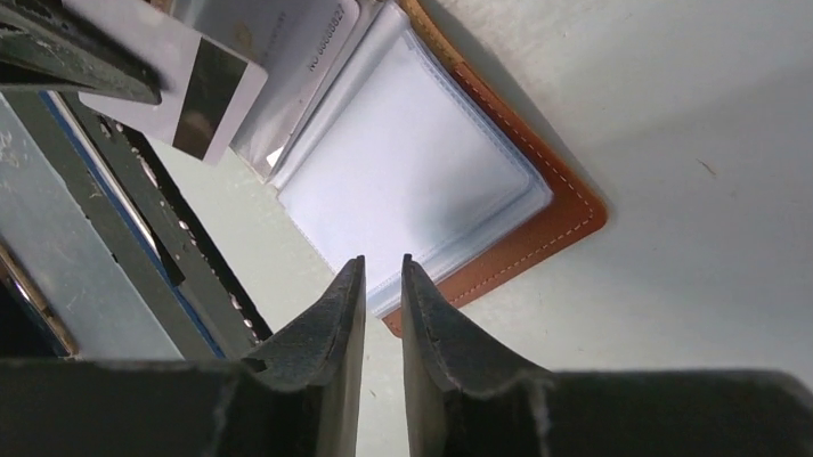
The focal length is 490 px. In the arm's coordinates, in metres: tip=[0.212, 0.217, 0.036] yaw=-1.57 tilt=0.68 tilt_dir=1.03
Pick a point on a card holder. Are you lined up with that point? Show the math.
Card holder: pixel (538, 212)
Spot straight below the gripper: (411, 242)
Gap right in the picture ≈ 0.037 m
Gap up in the picture ≈ 0.021 m
Picture right, in the arm's axes = (cos(yaw), sin(yaw)) = (cos(-1.57), sin(-1.57)) = (0.001, -1.000)
Picture up, in the arm's axes = (-sin(yaw), cos(yaw)) = (1.000, 0.001)
Move = gap right × picture right + gap up × picture up = 0.037 × (0.001, -1.000) + 0.021 × (1.000, 0.001) = (0.021, -0.037) m
Target = tip + move = (0.212, 0.217) + (0.021, -0.037) = (0.233, 0.180) m
Length of the move = √(0.021² + (-0.037)²) = 0.043 m
Lined up (within 0.02 m)? 0.043 ≥ 0.02, so no
